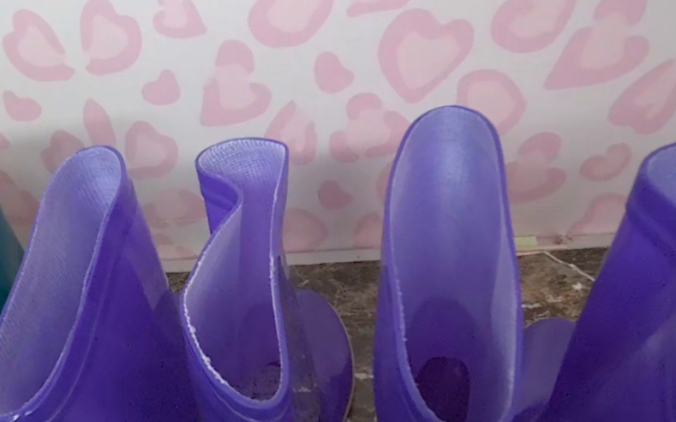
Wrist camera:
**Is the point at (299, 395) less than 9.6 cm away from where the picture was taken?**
no

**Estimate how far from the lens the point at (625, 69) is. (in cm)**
57.0 cm

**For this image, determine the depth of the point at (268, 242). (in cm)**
26.8 cm

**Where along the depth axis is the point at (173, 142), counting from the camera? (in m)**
0.576 m

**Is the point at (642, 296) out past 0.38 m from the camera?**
no

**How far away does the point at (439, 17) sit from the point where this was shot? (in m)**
0.529 m

